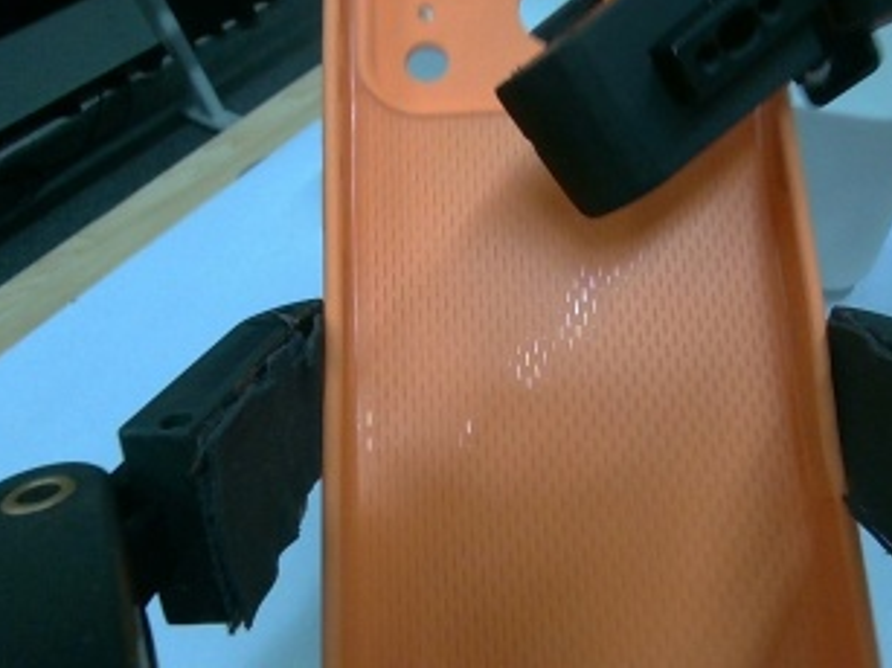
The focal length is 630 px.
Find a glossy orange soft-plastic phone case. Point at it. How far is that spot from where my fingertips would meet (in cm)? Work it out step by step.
Where the fingertips would meet: at (568, 362), depth ≈ 11.4 cm
Glossy orange soft-plastic phone case: at (588, 518), depth ≈ 8.7 cm
Forward = object depth - fingertip depth = 8.7 - 11.4 = -2.7 cm
Right of the fingertips ≈ 0.1 cm
Down from the fingertips ≈ 2.0 cm
Total distance = √(forward² + right² + down²) = √((-2.7)² + 0.1² + 2.0²) = 3.4 cm
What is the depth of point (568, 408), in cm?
9.1
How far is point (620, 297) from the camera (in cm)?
9.5
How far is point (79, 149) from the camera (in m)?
1.75
